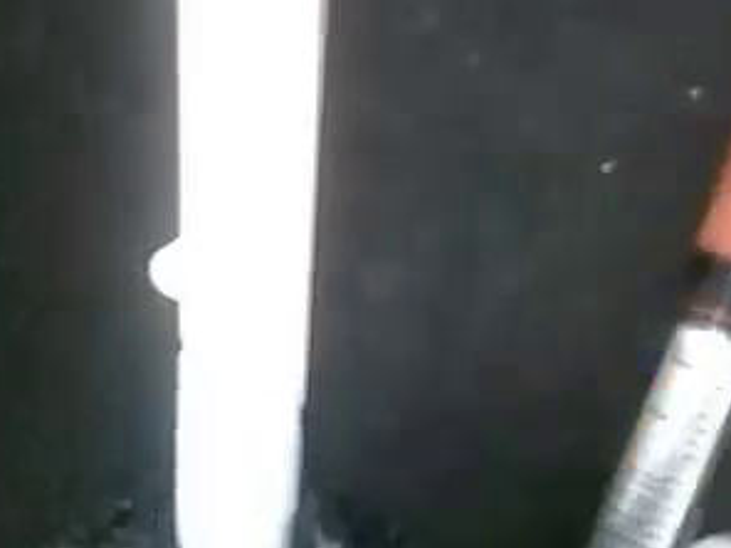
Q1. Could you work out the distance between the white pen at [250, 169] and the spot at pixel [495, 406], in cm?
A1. 3.7 cm.

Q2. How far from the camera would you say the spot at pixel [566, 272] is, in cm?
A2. 11.4 cm.

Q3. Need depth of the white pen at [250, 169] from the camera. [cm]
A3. 10.3 cm.

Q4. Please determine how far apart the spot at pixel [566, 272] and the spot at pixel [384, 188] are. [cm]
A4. 2.0 cm.

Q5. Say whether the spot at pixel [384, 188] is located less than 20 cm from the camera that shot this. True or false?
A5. True.

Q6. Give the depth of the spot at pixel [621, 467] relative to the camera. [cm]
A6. 12.0 cm.

